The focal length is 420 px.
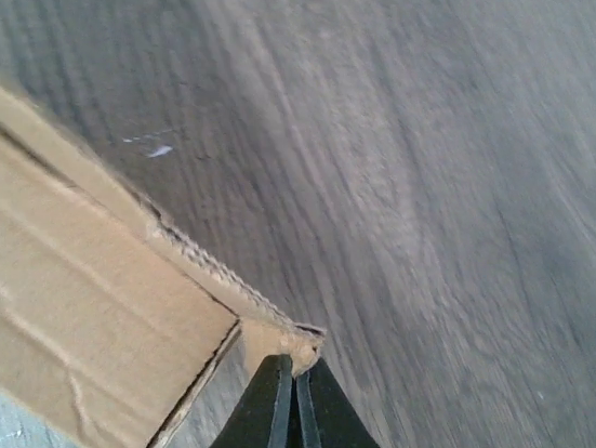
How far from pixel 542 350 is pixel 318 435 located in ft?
0.765

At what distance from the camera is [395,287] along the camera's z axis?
23.4 centimetres

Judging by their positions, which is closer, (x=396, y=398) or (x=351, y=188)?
(x=396, y=398)

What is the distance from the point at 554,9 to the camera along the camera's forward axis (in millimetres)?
314

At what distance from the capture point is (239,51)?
0.801 feet

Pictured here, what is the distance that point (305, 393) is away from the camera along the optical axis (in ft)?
0.247

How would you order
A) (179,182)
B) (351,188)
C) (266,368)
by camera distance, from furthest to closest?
(351,188) > (179,182) > (266,368)

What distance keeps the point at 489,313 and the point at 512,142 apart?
11.3 centimetres

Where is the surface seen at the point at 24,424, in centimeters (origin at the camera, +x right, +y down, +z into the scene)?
(-11.9, 8.7, 17.8)

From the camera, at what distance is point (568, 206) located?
0.276 m

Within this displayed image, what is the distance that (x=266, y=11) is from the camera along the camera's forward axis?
0.835 ft

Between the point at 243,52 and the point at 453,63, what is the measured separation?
0.455 ft

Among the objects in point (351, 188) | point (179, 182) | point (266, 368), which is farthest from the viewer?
point (351, 188)

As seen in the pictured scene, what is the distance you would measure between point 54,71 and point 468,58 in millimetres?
253

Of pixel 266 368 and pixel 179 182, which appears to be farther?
pixel 179 182

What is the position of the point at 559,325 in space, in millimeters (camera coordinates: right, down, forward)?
(156, 60, 254)

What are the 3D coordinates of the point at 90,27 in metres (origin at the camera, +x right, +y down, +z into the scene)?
(-0.113, -0.107, 0.226)

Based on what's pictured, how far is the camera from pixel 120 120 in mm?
218

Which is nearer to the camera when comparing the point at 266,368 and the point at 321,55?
the point at 266,368

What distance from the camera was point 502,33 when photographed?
0.297 meters

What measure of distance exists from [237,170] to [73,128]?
86 millimetres

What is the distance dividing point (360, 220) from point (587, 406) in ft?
0.560

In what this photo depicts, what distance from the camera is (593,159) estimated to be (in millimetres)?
290
